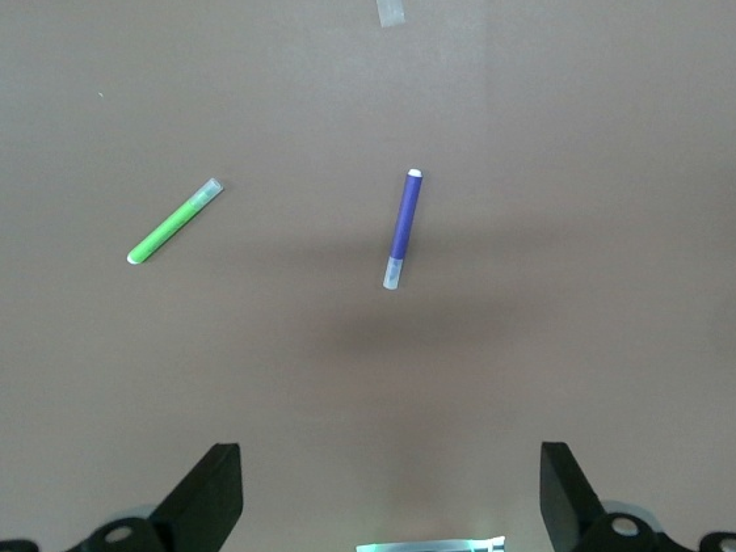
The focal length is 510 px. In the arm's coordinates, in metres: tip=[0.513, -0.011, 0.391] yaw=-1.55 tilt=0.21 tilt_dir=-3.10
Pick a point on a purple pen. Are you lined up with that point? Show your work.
Purple pen: pixel (415, 177)
Going straight down, the gripper lands at: (411, 214)
Error right in the image ≈ 0.005 m
Error up in the image ≈ 0.038 m
Image right, in the arm's axes = (cos(yaw), sin(yaw)) = (cos(-1.55), sin(-1.55)) = (0.021, -1.000)
Image up, in the arm's axes = (-sin(yaw), cos(yaw)) = (1.000, 0.021)
Move = error right · image right + error up · image up = 0.005 · (0.021, -1.000) + 0.038 · (1.000, 0.021) = (0.038, -0.004) m
Goal = tip + move = (0.513, -0.011) + (0.038, -0.004) = (0.551, -0.015) m
Length of the move = √(0.038² + (-0.004)²) = 0.038 m
Lined up (within 0.02 m)? 0.038 ≥ 0.02, so no
